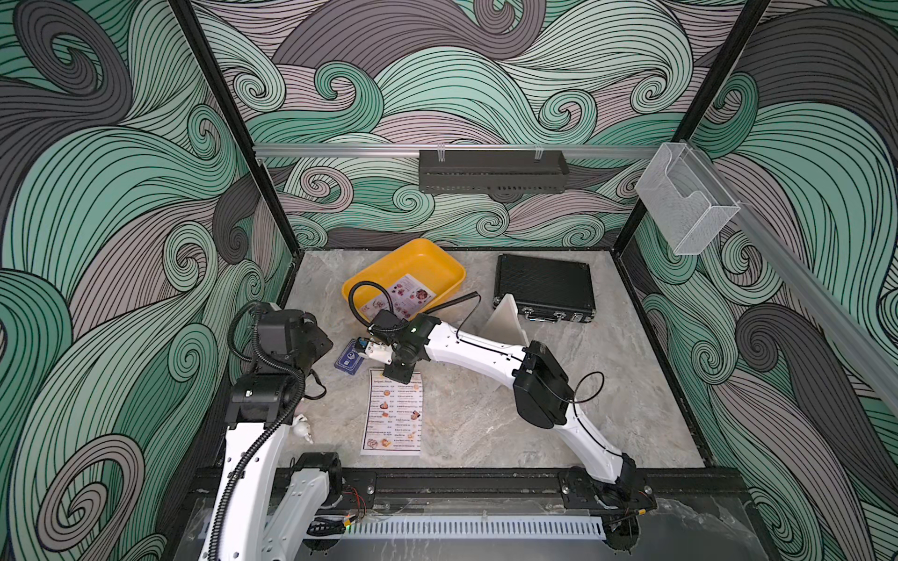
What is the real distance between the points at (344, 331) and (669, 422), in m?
0.899
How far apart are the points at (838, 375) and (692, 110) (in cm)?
67.0
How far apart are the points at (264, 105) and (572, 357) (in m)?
1.078
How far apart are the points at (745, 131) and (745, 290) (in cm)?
35.7
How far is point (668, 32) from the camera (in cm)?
76.5
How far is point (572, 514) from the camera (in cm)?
72.4
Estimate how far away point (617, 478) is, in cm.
62.9
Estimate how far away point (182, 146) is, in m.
0.743
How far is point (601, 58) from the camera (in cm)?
81.8
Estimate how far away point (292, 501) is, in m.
0.560
